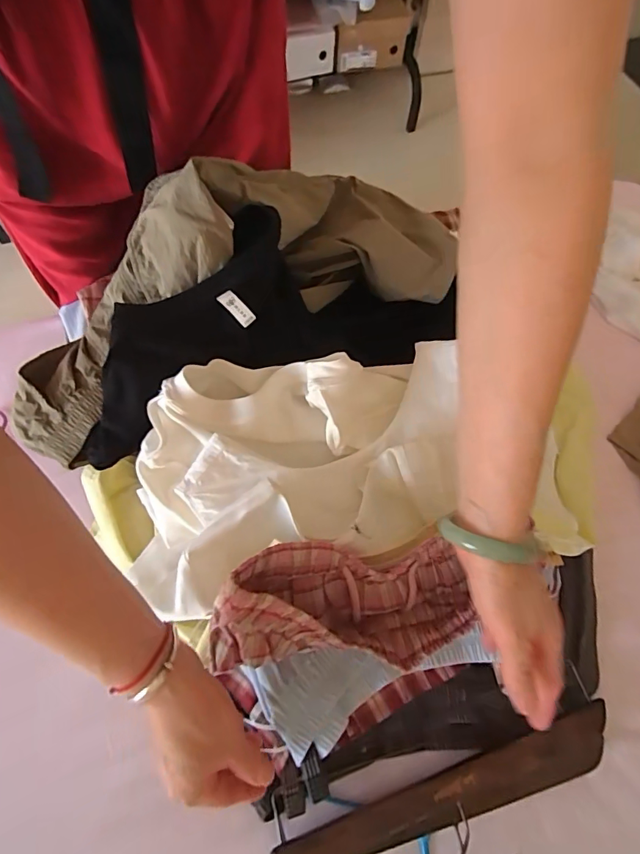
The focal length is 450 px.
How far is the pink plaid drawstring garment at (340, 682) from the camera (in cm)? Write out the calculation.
Edge pixels: (219, 679), (448, 544)
Actual size ~ 23.2 cm
Size in the image = sqrt((448 - 219)**2 + (679 - 544)**2) = 266 px
Distance from the camera = focal length * actual size / size in the image = 450 * 23.2 / 266 = 39.2 cm
